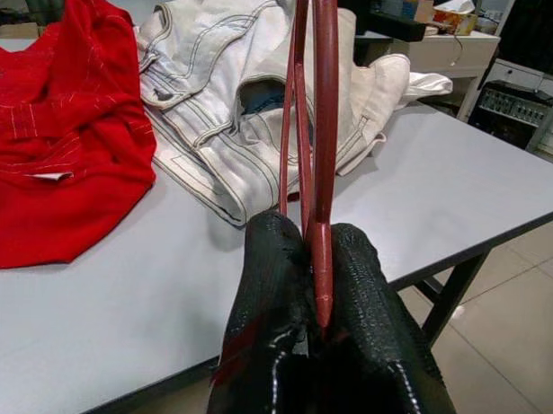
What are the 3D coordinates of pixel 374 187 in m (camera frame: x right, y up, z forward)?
(0.093, 0.019, 0.352)

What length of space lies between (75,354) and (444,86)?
1.899ft

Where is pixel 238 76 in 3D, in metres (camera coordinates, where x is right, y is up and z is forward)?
(-0.040, 0.136, 0.386)

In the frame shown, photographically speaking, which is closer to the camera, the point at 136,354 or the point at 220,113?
the point at 136,354

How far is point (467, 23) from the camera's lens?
1172 mm

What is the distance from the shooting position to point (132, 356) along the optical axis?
189mm

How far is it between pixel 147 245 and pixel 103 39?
0.267m

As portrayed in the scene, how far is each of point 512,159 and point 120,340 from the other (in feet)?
1.529

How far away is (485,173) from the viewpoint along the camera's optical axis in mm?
406

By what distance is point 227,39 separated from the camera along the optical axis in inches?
16.00

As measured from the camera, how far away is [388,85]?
17.75 inches

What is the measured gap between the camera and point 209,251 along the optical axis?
256 mm

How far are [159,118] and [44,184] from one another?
14.0cm

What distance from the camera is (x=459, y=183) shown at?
14.96 inches

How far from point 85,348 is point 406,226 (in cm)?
24.4

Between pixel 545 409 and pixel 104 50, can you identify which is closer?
pixel 104 50

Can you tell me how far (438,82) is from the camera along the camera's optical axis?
0.556 meters

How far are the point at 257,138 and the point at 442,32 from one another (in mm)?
1128

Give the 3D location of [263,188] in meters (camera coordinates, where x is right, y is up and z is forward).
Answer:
(-0.010, 0.014, 0.271)

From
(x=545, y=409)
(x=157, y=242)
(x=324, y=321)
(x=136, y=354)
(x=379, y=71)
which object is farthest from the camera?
(x=545, y=409)

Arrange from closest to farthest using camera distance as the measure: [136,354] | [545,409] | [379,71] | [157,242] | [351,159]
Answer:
[136,354] → [157,242] → [351,159] → [379,71] → [545,409]

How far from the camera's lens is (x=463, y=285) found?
0.535m

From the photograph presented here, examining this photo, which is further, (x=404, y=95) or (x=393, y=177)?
(x=404, y=95)
